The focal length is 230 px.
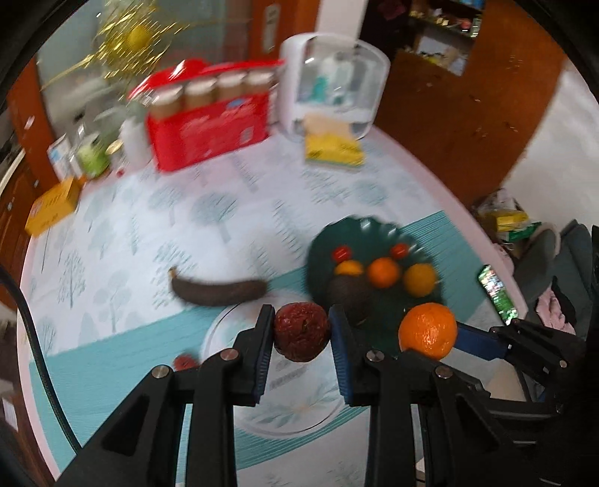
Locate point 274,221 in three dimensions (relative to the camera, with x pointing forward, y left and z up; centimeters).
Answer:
(38.8, 4.0, 5.4)

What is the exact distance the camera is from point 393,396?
56 mm

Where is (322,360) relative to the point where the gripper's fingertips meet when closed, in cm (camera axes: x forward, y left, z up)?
(14.4, -3.1, -10.3)

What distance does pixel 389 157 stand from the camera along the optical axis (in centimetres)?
57.4

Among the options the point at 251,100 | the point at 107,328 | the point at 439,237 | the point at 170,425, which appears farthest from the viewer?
the point at 439,237

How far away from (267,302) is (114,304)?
244mm

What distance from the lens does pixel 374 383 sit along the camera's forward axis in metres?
0.07

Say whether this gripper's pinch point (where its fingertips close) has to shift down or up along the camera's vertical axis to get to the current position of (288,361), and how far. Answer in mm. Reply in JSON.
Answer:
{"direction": "down", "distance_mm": 101}

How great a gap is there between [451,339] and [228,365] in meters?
0.12

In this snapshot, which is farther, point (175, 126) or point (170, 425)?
point (175, 126)

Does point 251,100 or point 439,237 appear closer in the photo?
point 251,100

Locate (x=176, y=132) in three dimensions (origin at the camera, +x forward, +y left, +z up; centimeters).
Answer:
(35.2, 23.2, 23.2)

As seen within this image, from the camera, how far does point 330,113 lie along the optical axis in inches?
18.51

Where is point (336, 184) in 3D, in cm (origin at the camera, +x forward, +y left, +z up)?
(46.8, -8.1, 14.8)

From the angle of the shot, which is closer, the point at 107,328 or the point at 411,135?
the point at 107,328

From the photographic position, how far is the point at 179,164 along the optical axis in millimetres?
422

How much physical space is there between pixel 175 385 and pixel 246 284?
0.23m

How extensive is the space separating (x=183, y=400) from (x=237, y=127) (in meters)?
0.51

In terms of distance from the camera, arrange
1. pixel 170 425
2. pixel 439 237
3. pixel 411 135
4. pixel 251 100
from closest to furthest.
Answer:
pixel 170 425, pixel 251 100, pixel 439 237, pixel 411 135

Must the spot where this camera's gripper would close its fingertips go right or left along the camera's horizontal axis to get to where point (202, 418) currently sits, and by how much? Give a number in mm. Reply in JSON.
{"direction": "left", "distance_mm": 26}

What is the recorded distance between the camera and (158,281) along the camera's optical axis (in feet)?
0.98

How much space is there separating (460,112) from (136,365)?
6.947 feet

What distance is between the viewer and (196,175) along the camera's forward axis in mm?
433

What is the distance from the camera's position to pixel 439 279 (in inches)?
13.66

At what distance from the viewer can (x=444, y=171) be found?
5.039 feet

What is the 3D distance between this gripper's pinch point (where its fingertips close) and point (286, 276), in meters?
0.20

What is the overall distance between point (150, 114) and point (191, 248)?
0.886 feet
